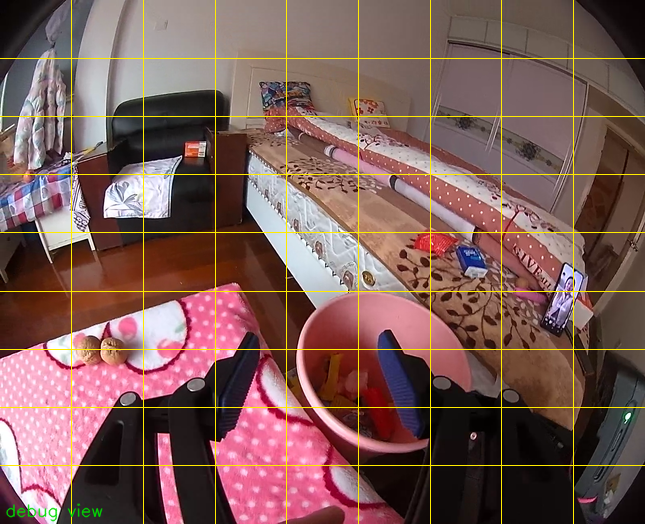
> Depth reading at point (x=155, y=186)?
about 94.6 cm
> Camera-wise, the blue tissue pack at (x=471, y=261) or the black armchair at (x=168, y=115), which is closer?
the blue tissue pack
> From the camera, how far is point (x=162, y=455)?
about 15.6 cm
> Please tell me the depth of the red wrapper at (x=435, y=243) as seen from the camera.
about 49.1 cm
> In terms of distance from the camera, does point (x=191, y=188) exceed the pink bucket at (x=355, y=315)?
yes
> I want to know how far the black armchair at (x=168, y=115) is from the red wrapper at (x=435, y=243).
about 167.4 cm
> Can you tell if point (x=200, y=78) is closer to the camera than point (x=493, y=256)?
no
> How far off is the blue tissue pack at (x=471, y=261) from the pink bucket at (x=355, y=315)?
about 29.6 cm
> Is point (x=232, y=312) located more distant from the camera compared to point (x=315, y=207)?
no
